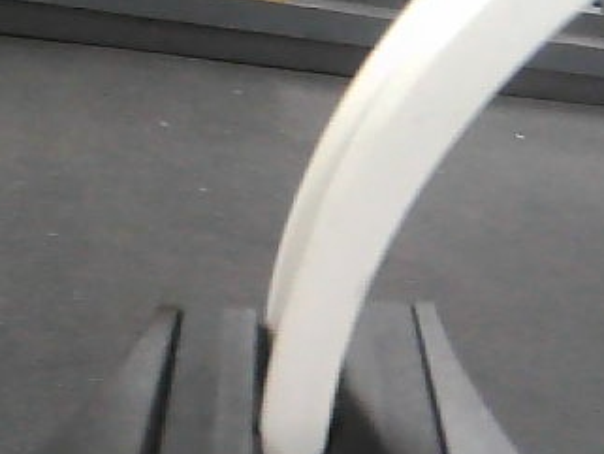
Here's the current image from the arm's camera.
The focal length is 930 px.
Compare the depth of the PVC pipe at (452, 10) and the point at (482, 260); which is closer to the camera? PVC pipe at (452, 10)
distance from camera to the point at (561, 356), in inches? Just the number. 26.8
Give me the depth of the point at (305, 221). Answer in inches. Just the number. 3.9
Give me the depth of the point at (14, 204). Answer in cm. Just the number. 67.9
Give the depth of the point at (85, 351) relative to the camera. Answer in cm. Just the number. 56.7
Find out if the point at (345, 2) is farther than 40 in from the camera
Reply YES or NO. YES
